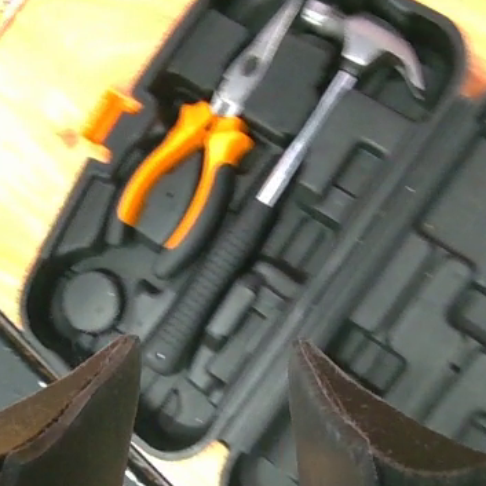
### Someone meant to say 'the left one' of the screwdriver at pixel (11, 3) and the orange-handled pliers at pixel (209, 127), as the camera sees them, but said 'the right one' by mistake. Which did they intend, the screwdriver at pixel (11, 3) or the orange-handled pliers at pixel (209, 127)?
The screwdriver.

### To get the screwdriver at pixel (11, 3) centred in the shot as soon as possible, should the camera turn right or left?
Left.

